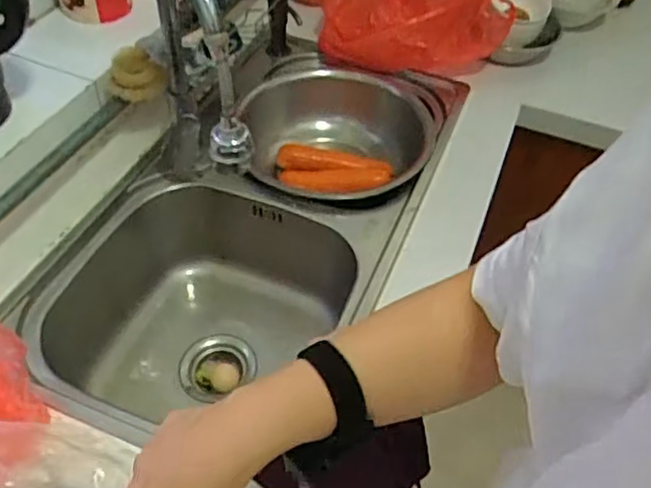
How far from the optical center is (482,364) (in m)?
0.438

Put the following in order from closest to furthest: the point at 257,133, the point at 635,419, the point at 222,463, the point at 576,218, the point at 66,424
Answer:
the point at 635,419, the point at 576,218, the point at 222,463, the point at 66,424, the point at 257,133

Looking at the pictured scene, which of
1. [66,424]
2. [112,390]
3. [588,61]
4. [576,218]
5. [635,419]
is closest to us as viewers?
[635,419]

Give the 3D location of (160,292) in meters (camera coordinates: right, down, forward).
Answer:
(-0.246, 0.071, 0.964)

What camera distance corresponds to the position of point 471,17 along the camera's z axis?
41.71 inches

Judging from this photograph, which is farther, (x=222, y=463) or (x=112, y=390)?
(x=112, y=390)

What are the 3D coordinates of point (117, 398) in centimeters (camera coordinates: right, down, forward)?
(-28.9, 21.4, 90.7)

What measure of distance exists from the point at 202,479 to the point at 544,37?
0.988 m

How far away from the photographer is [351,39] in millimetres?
1052

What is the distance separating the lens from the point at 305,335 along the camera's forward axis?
1.016m

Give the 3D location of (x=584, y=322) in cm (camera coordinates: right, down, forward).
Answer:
(12.7, 3.8, 31.1)

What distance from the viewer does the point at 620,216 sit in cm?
30.2

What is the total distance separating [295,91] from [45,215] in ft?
1.438

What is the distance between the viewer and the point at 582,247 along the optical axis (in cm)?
31.6

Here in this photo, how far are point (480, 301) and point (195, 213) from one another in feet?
1.928

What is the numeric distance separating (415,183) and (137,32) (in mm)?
514

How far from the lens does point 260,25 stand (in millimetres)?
1003

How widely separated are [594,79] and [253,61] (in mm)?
682

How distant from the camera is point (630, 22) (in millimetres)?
1247

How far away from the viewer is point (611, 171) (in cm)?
31.1

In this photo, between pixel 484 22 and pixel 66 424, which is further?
pixel 484 22

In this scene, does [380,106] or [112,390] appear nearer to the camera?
[112,390]

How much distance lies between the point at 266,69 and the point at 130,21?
0.740ft
